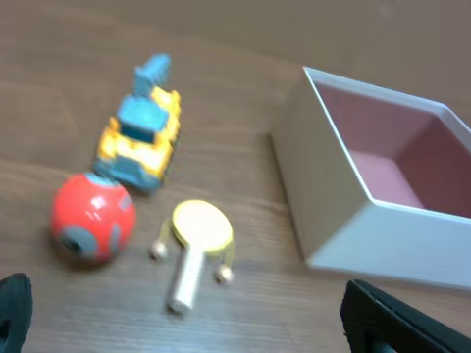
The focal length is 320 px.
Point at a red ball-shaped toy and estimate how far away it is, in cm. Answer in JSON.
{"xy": [94, 207], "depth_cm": 20.1}
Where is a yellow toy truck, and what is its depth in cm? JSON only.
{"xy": [140, 133], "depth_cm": 26.0}
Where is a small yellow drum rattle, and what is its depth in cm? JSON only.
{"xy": [199, 226], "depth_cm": 26.9}
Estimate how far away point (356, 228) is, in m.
0.24
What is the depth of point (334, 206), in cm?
25.9
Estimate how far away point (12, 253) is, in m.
0.22
